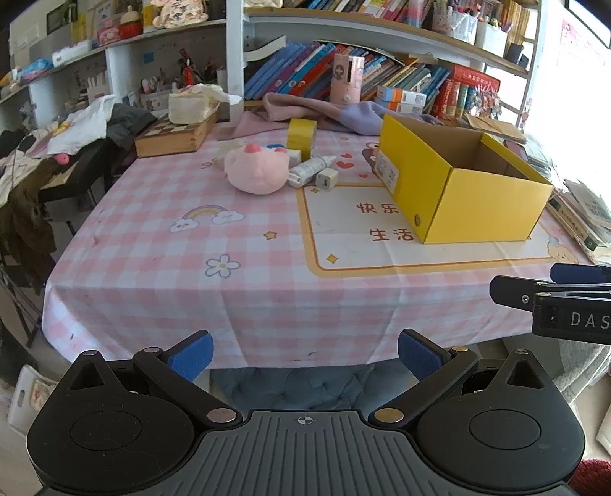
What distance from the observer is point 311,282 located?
310 millimetres

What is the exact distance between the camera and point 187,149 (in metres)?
0.539

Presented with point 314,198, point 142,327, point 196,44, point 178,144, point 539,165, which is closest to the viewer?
point 142,327

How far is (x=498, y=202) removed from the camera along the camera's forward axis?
1.068 ft

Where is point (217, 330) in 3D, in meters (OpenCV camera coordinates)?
(-0.113, 0.084, 0.339)

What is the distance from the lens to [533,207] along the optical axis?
1.134ft

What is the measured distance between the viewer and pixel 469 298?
1.098ft

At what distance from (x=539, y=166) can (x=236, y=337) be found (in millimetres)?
880

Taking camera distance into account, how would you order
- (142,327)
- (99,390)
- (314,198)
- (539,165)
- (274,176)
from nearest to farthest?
(99,390), (142,327), (274,176), (314,198), (539,165)

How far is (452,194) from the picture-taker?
30.9 centimetres

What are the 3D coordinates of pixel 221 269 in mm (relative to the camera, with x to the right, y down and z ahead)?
(-97, 7, 314)

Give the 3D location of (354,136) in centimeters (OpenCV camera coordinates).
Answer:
(11.8, -31.3, 65.1)

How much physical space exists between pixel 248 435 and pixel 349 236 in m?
0.331

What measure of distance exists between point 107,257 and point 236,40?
0.609 m

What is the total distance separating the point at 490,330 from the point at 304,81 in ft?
2.576

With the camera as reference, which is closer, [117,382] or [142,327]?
[117,382]

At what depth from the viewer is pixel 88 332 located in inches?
13.68

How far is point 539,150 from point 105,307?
1103mm

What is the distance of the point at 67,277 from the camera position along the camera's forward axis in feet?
0.928

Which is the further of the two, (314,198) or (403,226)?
(314,198)

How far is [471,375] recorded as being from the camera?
78 millimetres

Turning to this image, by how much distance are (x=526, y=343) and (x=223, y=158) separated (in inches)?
47.73

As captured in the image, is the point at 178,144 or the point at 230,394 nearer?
the point at 178,144
